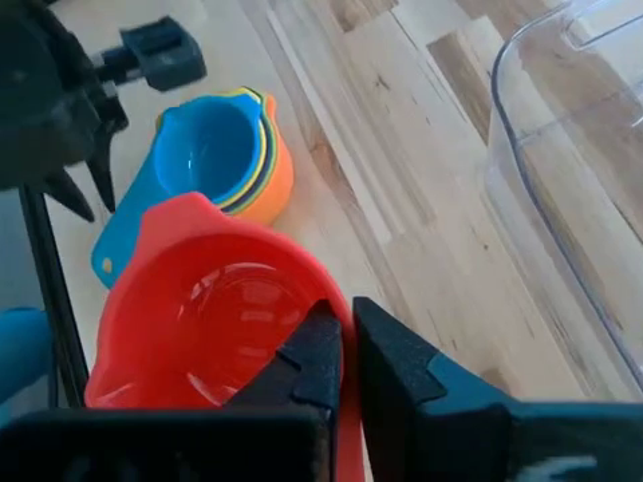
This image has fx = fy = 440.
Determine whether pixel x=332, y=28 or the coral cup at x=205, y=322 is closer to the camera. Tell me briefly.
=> Should be the coral cup at x=205, y=322.
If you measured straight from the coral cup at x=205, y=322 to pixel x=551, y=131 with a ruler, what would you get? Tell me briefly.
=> Close to 0.249m.
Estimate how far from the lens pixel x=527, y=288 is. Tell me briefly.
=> Roughly 0.258m.
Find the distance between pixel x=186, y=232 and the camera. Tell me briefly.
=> Somewhere near 0.101m.
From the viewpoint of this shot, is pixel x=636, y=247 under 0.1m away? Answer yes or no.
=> no
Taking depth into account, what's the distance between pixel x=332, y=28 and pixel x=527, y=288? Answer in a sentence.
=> They're about 0.224m apart.
